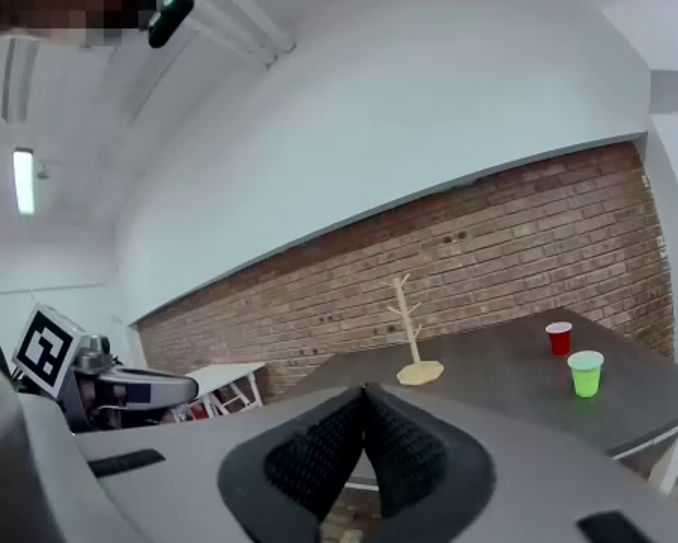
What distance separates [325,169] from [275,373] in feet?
4.611

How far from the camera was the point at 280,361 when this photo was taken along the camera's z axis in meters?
1.534

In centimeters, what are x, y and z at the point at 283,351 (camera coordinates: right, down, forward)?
(-39.1, 54.8, 151.5)

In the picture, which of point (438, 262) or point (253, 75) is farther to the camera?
point (253, 75)

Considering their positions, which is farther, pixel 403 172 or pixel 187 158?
pixel 187 158

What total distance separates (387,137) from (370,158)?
5.16 inches

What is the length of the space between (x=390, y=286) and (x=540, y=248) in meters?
0.762

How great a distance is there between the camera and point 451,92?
0.829 meters

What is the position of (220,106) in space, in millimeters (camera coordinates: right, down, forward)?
(-1046, -1405, 1618)

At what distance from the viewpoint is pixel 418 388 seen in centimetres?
62.3

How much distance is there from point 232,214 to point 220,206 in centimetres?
17.0

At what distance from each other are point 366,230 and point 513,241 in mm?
742

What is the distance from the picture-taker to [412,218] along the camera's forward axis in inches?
42.88

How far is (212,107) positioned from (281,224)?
1487 mm

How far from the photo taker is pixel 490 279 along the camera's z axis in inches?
36.33

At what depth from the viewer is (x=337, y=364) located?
1.100 m

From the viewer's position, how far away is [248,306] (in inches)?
65.11

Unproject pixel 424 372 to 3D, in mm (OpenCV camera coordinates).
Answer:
(288, 347, 701)

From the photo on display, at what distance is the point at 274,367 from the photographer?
1567 millimetres

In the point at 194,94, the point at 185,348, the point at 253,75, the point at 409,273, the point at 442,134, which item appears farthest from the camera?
the point at 185,348

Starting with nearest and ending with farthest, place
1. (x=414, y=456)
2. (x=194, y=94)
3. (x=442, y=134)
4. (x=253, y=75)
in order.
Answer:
(x=414, y=456), (x=442, y=134), (x=253, y=75), (x=194, y=94)

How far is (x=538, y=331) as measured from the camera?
2.127 feet

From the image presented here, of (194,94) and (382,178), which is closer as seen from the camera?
(382,178)
